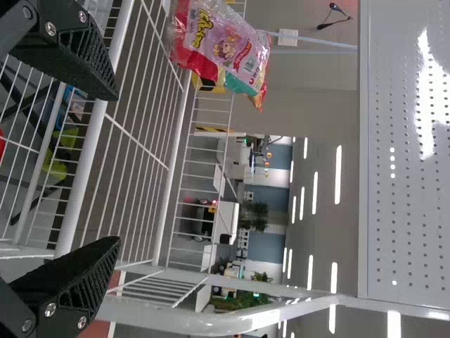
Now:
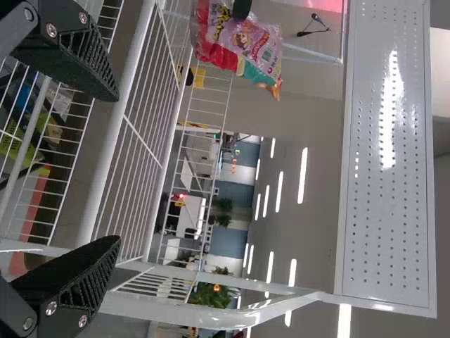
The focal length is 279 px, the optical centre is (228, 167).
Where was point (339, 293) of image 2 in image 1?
[364, 296]
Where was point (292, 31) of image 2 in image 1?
[311, 25]
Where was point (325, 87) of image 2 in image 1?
[351, 79]
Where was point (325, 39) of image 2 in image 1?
[346, 29]
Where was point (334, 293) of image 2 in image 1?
[358, 297]
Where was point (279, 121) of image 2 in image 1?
[305, 119]
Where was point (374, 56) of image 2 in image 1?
[391, 35]
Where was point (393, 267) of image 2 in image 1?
[427, 266]
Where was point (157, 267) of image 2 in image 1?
[166, 271]
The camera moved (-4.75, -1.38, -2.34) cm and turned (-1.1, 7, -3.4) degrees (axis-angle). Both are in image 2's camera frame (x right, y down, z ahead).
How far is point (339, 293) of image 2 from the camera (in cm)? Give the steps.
Match in image 1: (364, 296)
Lens distortion: small
Corrected for the turn = (364, 296) rotated by (1.1, -7, 3.4) degrees = (316, 290)
Parallax in x = 316 - 339 = -23 px
Pixels from centre = 316 - 228 = 88 px
Depth = (focal length * move right - pixels from centre * move ahead) / parallax = (279 * (-4.75) - 88 * (-2.34)) / (-23) = (-1325.25 - (-205.92)) / (-23) = -1119.33 / (-23) = 48.7 cm
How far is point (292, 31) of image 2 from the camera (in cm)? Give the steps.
Match in image 1: (311, 25)
Lens distortion: small
Corrected for the turn = (311, 25) rotated by (1.1, -7, 3.4) degrees = (284, 27)
Parallax in x = 284 - 292 = -8 px, too small to triangulate
Depth by eye ≈ 182.1 cm
